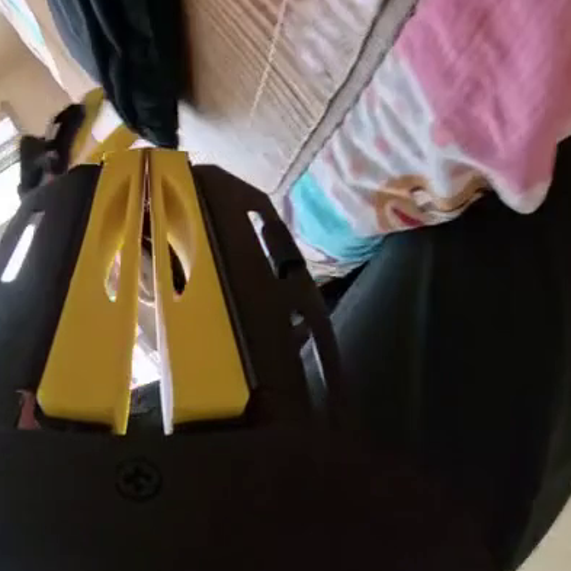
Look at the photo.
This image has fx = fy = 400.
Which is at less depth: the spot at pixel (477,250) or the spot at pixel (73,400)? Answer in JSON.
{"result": "spot at pixel (73,400)"}
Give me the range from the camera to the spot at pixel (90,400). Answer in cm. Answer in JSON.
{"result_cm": 6.2}
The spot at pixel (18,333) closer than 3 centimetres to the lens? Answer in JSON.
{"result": false}
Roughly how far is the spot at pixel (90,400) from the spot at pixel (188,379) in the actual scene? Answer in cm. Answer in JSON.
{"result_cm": 1.7}
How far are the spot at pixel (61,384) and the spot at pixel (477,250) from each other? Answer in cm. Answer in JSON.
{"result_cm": 15.2}
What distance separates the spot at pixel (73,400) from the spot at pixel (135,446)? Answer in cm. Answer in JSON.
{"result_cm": 1.6}
